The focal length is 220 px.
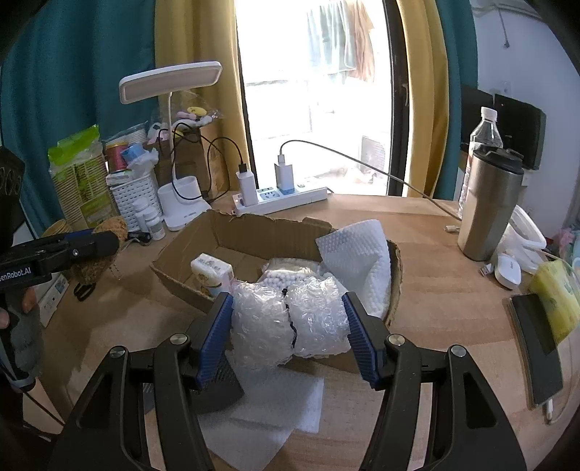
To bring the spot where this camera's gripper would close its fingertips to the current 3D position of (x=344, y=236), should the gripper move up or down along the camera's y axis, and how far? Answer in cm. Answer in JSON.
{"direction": "up", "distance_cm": 3.7}

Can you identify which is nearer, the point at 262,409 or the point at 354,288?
the point at 262,409

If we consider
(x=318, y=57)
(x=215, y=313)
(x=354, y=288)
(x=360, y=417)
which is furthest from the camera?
(x=318, y=57)

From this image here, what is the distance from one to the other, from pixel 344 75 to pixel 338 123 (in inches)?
16.41

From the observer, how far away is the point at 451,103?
63.3 cm

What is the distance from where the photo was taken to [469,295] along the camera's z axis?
21.0 cm

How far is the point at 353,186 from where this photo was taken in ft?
6.48

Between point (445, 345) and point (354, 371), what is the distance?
10.5 centimetres

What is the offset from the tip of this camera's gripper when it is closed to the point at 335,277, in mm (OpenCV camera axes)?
(53, 8, 114)

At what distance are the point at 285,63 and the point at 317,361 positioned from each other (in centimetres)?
190.7

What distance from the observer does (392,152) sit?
1.07 meters

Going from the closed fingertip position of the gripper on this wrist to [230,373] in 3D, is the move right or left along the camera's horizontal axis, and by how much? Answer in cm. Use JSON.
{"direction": "left", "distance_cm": 5.3}

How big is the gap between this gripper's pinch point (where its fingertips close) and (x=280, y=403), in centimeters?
11.3

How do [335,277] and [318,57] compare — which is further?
[318,57]

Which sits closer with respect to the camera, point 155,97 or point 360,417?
point 360,417

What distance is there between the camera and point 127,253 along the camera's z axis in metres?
0.36

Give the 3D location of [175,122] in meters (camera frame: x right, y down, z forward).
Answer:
(-0.259, -0.268, 0.425)

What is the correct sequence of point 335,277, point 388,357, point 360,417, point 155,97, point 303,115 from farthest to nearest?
point 303,115, point 155,97, point 335,277, point 360,417, point 388,357

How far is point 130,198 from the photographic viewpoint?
379 mm

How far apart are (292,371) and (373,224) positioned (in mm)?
166

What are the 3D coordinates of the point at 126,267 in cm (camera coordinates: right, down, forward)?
(-29.0, 5.6, 32.5)

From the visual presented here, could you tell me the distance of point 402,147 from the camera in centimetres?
103.5

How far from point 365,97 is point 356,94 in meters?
0.07

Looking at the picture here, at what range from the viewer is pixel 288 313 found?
0.345ft

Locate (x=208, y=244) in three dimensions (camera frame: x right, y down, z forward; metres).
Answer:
(-0.118, 0.012, 0.323)

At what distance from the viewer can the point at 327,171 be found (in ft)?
6.72
